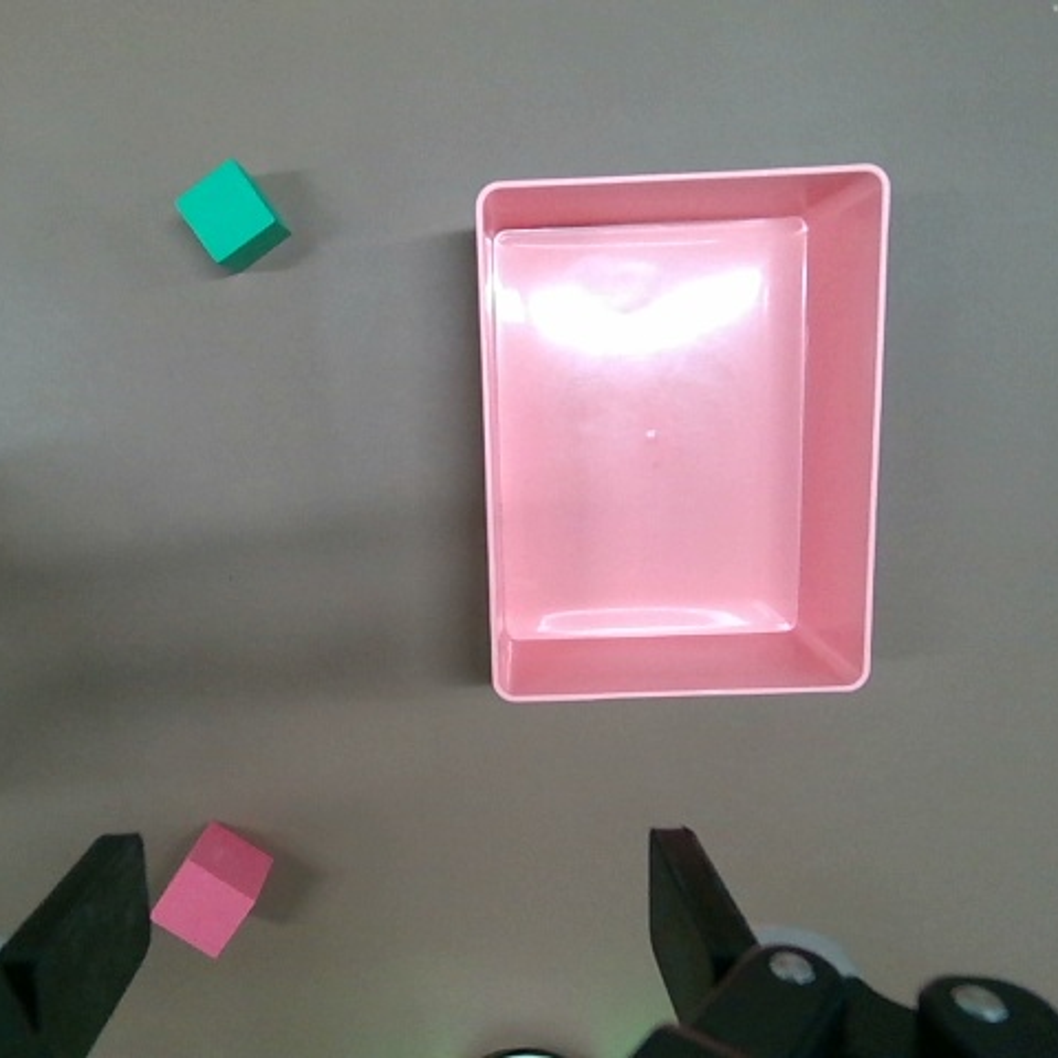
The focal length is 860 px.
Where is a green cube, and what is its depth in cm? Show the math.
Pixel: (225, 210)
Endpoints: (204, 180), (260, 256)
Apparent size = √((260 - 204)² + (256 - 180)²) = 94 px
Physical size ≈ 5.9 cm
Distance from the camera = focal length × physical size / apparent size = 860 × 5.9 / 94 = 54.0 cm
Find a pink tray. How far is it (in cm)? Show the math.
Pixel: (682, 325)
Endpoints: (681, 176), (698, 693)
Apparent size = √((698 - 681)² + (693 - 176)²) = 517 px
Physical size ≈ 32.6 cm
Distance from the camera = focal length × physical size / apparent size = 860 × 32.6 / 517 = 54.2 cm
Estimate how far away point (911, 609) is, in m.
0.632
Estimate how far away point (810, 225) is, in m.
0.581
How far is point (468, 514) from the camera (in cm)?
63.2
